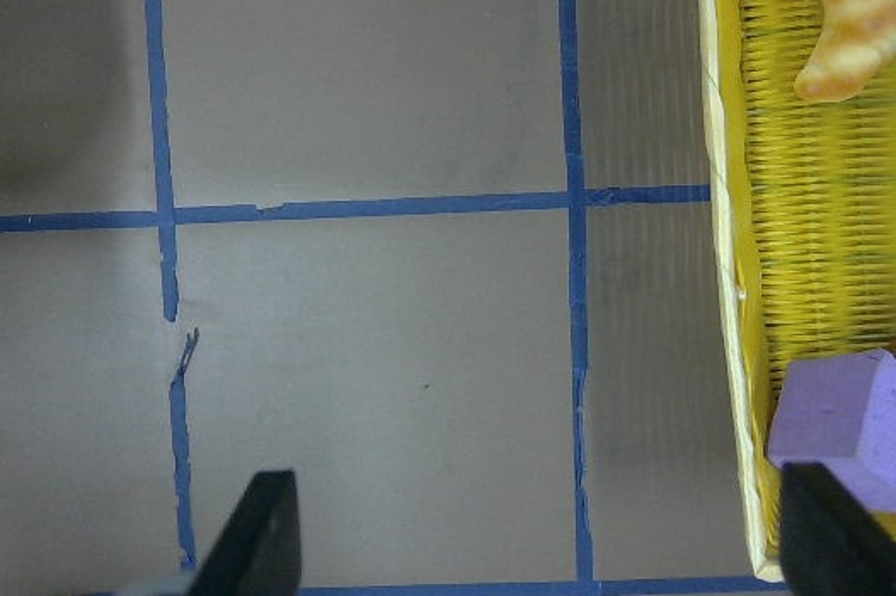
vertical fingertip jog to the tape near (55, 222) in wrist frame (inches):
up 0.5
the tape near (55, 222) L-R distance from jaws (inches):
left 10.5
